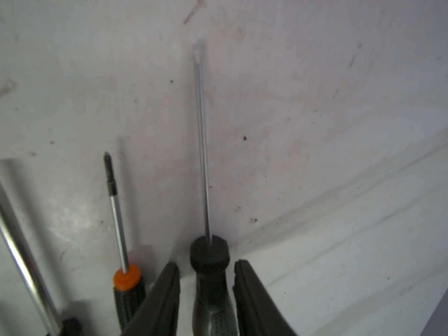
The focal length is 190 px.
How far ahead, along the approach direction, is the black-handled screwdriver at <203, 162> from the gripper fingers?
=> 0.4 inches
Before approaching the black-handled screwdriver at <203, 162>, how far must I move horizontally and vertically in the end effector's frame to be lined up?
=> left: 0.1 inches; up: 2.1 inches
